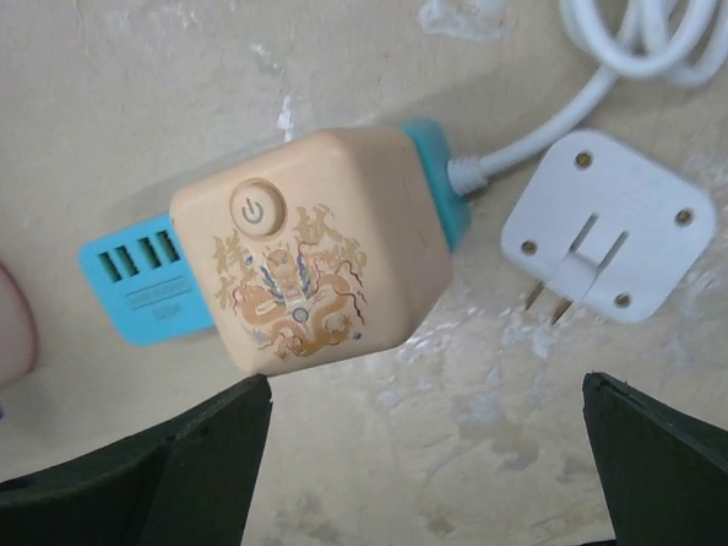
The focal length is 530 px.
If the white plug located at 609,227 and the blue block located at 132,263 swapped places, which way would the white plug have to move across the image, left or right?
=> left
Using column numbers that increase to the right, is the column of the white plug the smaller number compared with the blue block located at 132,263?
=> no
